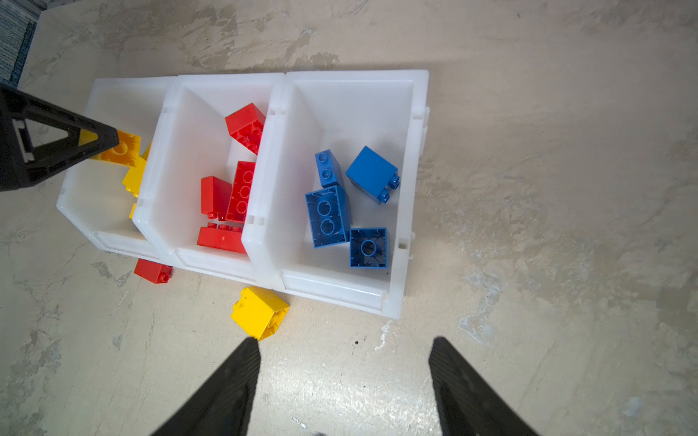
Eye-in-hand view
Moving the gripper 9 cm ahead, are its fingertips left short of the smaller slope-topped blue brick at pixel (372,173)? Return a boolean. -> True
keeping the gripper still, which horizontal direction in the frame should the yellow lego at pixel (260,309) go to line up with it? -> right
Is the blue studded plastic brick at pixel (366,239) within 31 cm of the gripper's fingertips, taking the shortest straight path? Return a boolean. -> True
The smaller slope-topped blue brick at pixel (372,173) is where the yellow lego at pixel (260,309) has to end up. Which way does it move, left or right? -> right
